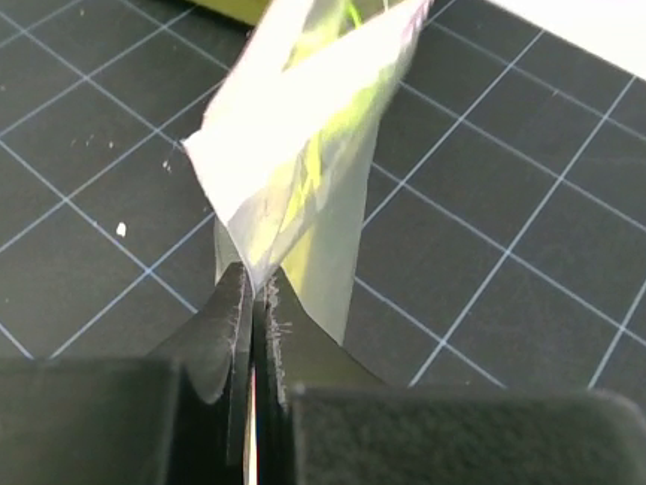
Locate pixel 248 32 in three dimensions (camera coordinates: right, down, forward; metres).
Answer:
(-0.082, -0.230, 0.622)

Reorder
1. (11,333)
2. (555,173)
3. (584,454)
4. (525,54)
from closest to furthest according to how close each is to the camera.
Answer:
(584,454) < (11,333) < (555,173) < (525,54)

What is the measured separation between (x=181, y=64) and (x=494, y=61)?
33.6 centimetres

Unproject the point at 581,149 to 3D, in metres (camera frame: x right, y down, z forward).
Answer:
(0.250, -0.091, 0.590)

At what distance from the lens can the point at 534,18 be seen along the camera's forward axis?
0.685 metres

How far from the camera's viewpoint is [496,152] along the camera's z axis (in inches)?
22.61

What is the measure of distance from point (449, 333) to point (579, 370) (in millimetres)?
101

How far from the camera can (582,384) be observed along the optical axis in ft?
1.531

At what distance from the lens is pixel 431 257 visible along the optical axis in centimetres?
50.6

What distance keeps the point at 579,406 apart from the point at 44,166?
0.542 metres

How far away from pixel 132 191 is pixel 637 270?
44.1 centimetres

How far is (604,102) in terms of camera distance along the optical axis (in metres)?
0.629

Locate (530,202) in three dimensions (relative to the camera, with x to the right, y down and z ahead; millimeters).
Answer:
(187, -38, 550)

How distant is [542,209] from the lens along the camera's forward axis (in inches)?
21.54

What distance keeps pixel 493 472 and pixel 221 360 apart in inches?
2.22

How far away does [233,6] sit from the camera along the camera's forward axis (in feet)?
1.910

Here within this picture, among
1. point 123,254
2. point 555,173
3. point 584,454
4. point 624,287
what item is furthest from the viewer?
point 555,173

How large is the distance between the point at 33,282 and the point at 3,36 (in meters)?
0.303

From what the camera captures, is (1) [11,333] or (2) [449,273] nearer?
(1) [11,333]

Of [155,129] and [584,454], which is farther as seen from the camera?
[155,129]

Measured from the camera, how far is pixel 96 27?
59.8 cm

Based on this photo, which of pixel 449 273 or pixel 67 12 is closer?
pixel 449 273

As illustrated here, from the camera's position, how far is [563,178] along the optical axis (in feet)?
1.867
